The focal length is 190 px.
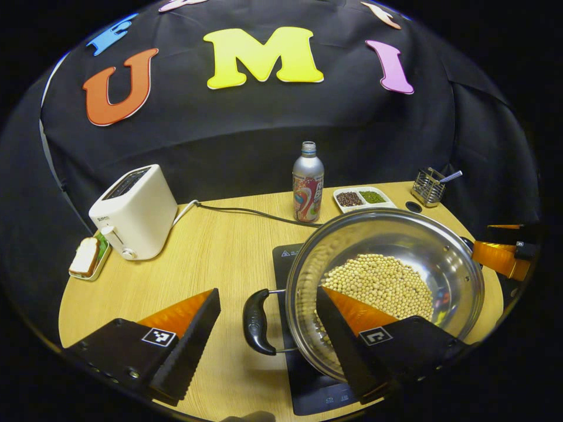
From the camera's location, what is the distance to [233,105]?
43.2 cm

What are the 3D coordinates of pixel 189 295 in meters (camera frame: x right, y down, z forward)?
(-0.152, 0.162, 0.258)

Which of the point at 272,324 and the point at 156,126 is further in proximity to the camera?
the point at 156,126

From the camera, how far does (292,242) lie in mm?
356

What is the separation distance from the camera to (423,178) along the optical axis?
0.373 meters

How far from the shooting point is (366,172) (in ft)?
2.096

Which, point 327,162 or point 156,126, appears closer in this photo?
point 156,126

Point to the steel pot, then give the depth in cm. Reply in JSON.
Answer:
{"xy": [385, 286], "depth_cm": 19.6}

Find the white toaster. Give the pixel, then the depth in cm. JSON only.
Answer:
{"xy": [135, 212], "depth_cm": 26.4}

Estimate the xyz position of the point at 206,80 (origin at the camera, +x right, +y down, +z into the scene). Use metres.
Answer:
(-0.198, -0.412, 0.364)

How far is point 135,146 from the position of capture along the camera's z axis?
0.420 metres

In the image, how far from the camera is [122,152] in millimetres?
412

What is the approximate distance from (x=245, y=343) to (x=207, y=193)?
51.7 cm

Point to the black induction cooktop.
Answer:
(316,384)

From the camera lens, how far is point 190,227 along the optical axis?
0.403 metres

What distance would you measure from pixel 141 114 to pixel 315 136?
54.0 cm

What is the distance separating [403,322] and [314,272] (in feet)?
0.429

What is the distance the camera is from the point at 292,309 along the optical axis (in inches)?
5.31

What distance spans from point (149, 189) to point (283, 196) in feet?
1.073

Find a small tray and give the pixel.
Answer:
(102, 260)

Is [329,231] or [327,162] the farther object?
[327,162]

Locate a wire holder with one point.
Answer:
(428,186)

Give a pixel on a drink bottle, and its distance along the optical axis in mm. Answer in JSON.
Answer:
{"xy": [308, 183], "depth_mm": 332}
